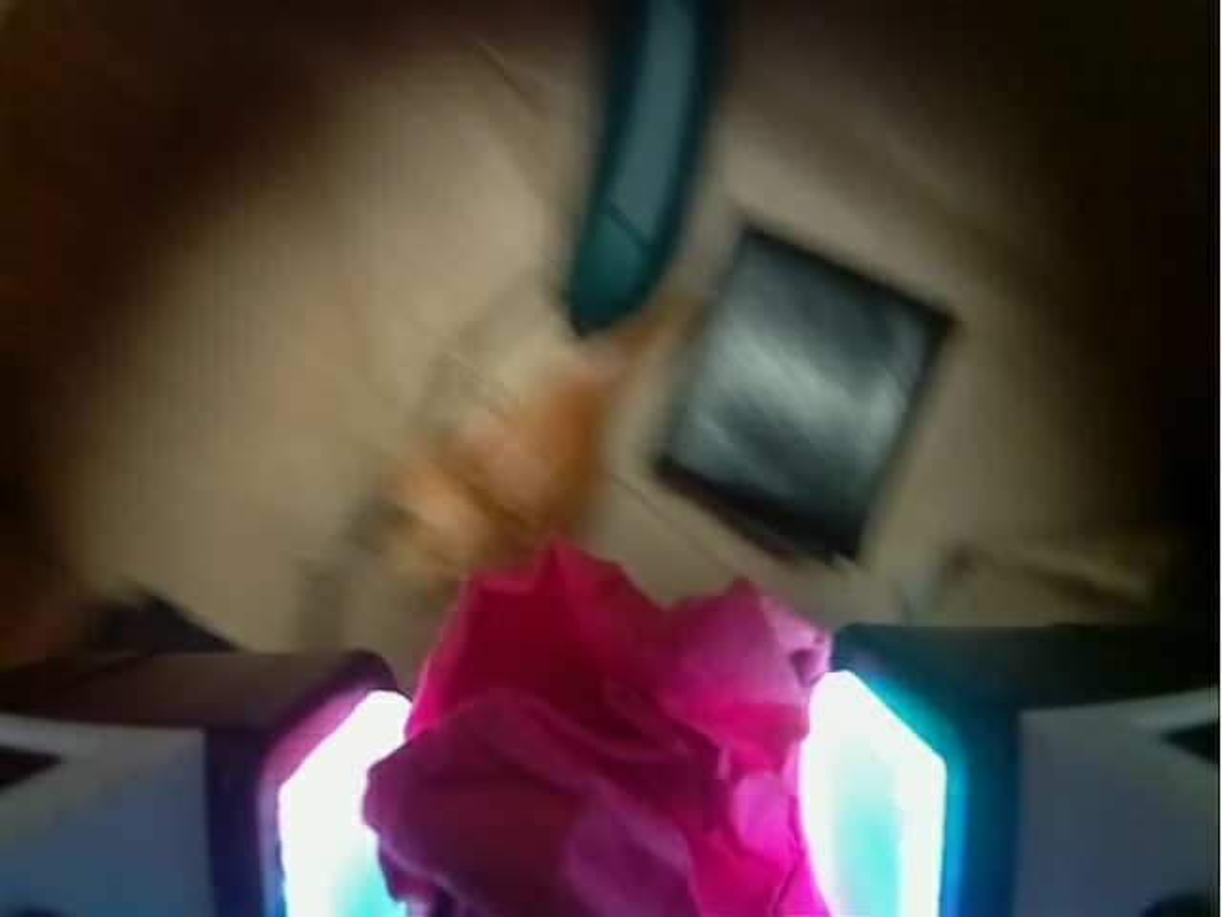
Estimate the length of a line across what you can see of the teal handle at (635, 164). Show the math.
Real span ≈ 1.9 cm
Endpoints: (595, 157), (694, 176)
Apparent span = √((694 - 595)² + (176 - 157)²) = 101 px
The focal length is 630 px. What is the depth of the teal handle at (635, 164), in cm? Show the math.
Distance from the camera = focal length · real span / apparent span = 630 · 1.9 / 101 = 11.9 cm
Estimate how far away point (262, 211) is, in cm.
13.6
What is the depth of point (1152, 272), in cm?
11.0
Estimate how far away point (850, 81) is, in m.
0.116
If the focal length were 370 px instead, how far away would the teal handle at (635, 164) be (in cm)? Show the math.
Distance from the camera = focal length · real span / apparent span = 370 · 1.9 / 101 = 7.0 cm
